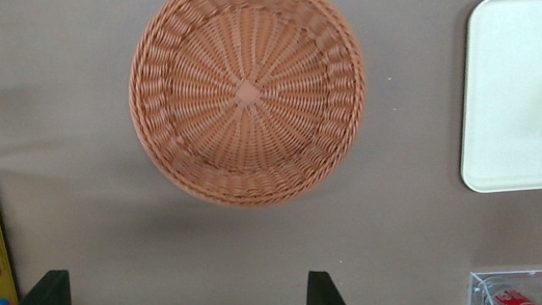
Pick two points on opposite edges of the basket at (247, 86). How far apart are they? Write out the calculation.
Physical size ≈ 28.9 cm
Edges: (130, 88), (364, 88)
Size in pixels = 364 - 130 = 234 px
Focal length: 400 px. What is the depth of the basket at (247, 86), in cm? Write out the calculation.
Depth = focal length × physical size / size in pixels = 400 × 28.9 / 234 = 49.4 cm
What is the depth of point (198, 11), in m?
0.505
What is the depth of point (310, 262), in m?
0.602
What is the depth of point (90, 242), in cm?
60.1
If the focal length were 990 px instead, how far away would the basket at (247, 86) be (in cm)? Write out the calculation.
Depth = focal length × physical size / size in pixels = 990 × 28.9 / 234 = 122.3 cm
